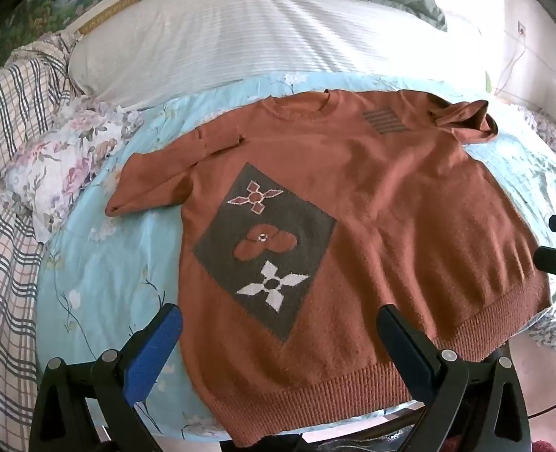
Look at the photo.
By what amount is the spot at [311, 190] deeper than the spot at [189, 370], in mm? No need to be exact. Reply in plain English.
Taking the spot at [189, 370] as the reference, the spot at [311, 190] is farther away by 111 mm.

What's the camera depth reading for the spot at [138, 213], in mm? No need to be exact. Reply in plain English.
The spot at [138, 213] appears at a camera distance of 350 mm.

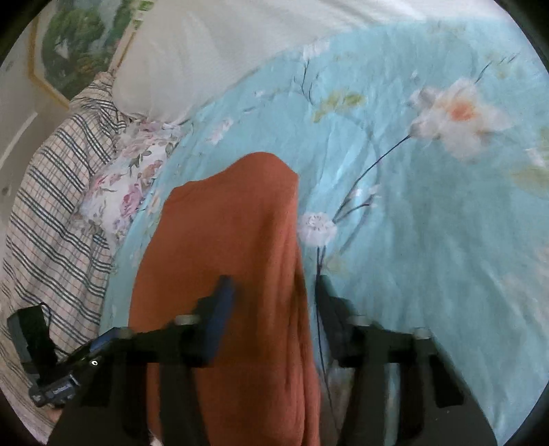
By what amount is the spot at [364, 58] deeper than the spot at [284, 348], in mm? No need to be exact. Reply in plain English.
Taking the spot at [284, 348] as the reference, the spot at [364, 58] is farther away by 118 mm.

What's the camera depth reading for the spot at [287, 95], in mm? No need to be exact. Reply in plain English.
The spot at [287, 95] appears at a camera distance of 282 mm.

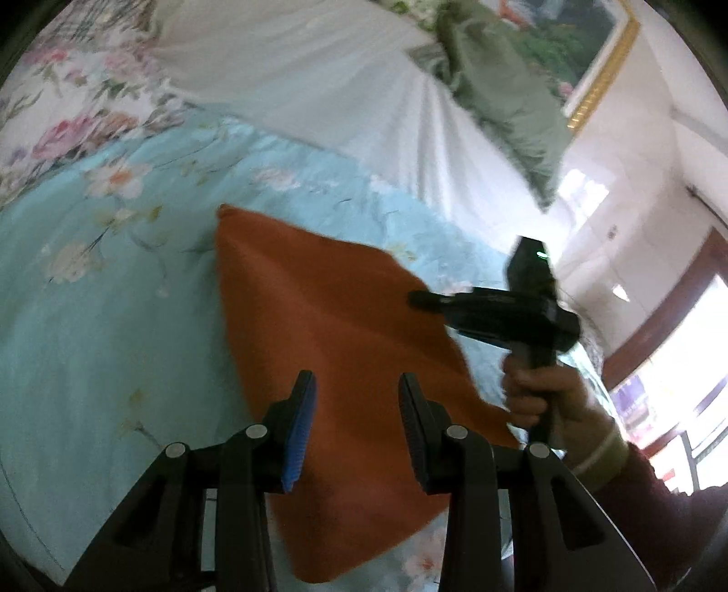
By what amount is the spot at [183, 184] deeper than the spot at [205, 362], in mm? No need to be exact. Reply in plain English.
Taking the spot at [205, 362] as the reference, the spot at [183, 184] is farther away by 101 mm.

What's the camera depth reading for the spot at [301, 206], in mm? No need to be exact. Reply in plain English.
The spot at [301, 206] appears at a camera distance of 382 mm.

